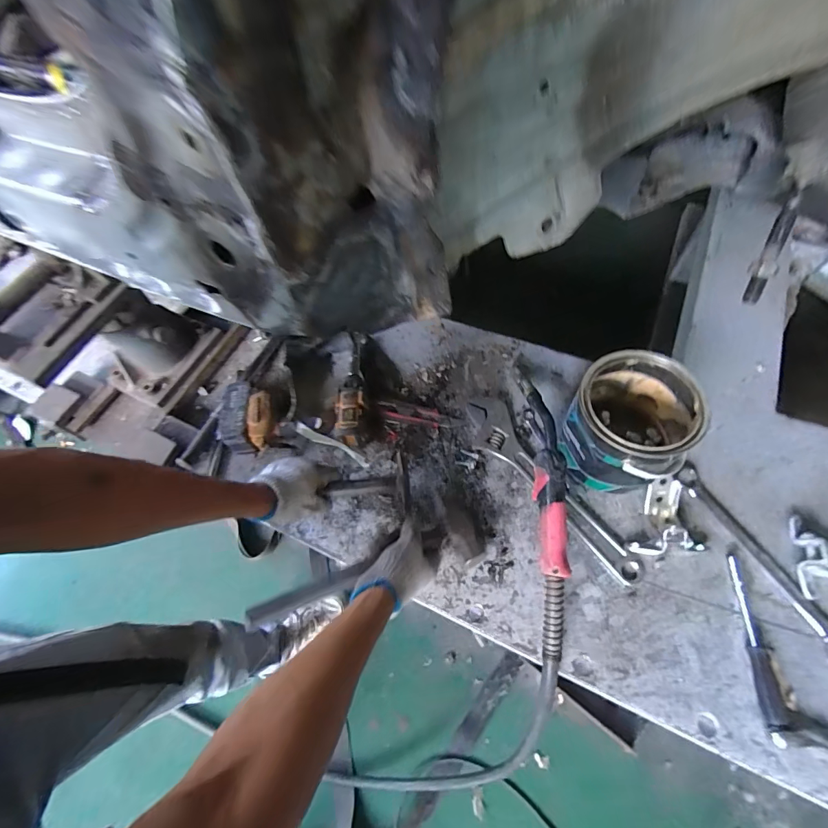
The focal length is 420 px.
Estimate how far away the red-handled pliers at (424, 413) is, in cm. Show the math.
Edge pixels: (378, 408), (461, 423)
Actual size across the view: about 14.9 cm
Size in the image = sqrt((461 - 378)^2 + (423 - 408)^2) = 84 px
Distance = focal length * actual size / size in the image = 420 * 14.9 / 84 = 74.5 cm
